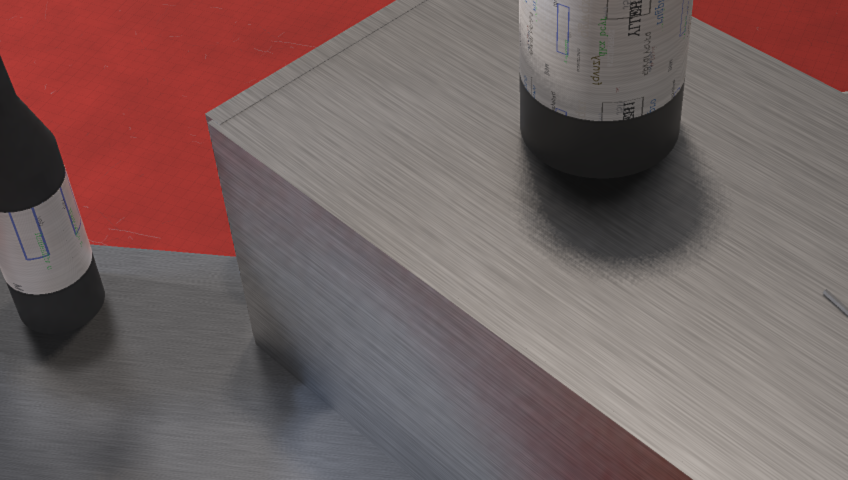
[request] Need depth of pixel (605, 291) from the camera. Give it in inches.
[reply] 26.5 inches
[request] Between pixel (39, 283) and pixel (411, 402), which is further from where the shot was taken?
[reply] Pixel (39, 283)
[request] In the actual world, pixel (94, 85) is how far from pixel (39, 283)? Give it in inches.
[reply] 10.9 inches
[request] Which one is more in the foreground, pixel (287, 175) or pixel (94, 85)?
[reply] Pixel (287, 175)
[request] Pixel (17, 363) or pixel (343, 181), farther from camera?
[reply] Pixel (17, 363)
[request] Can you estimate how far pixel (411, 402) is from pixel (17, 363)? Give it in inches.
[reply] 11.8 inches
[request] what is distance between pixel (343, 181) and pixel (605, 291)
Give it in inches.
[reply] 6.3 inches
